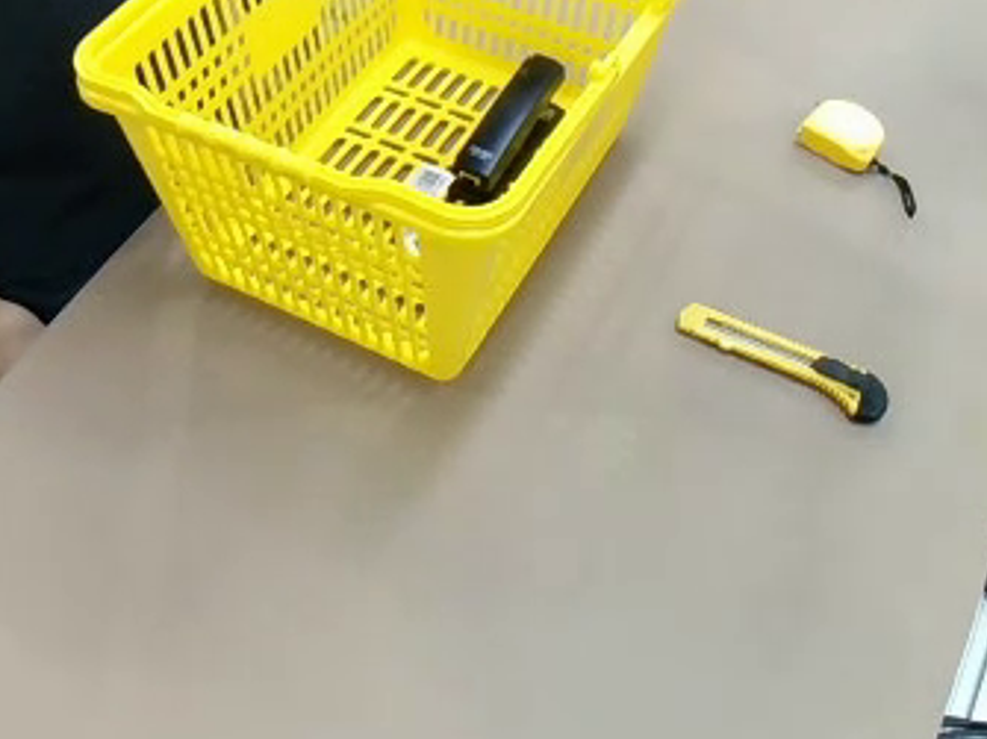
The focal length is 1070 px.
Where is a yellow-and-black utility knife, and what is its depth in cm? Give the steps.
Position in the image: (829, 375)
Opposite edges: (687, 307), (886, 408)
Span in the image = √((886 − 687)² + (408 − 307)²) = 223 px
Physical span ≈ 14.4 cm
Depth = focal length × physical span / span in the image = 1070 × 14.4 / 223 = 69.1 cm
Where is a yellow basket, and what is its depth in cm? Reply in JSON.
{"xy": [319, 51], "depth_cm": 68.4}
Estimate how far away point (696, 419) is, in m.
0.642
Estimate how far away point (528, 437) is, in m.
0.627
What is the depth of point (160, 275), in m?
0.669
